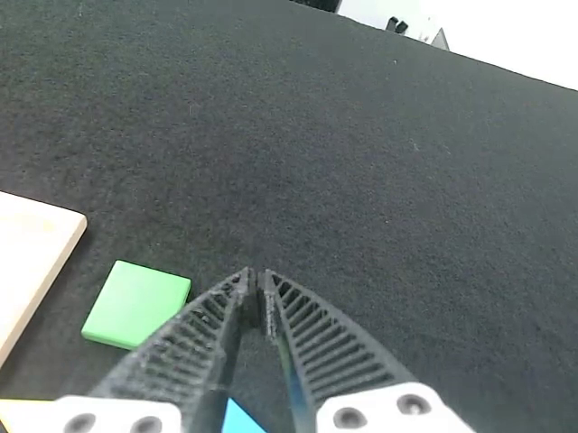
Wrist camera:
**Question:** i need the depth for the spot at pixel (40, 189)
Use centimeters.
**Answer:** 20.6 cm.

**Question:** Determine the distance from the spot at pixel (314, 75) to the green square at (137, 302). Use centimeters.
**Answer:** 22.7 cm.

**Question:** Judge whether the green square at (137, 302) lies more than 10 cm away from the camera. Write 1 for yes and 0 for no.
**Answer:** 1

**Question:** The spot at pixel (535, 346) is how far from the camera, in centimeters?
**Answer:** 22.4 cm.

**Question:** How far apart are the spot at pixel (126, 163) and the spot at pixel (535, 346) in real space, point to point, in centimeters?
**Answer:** 24.5 cm.

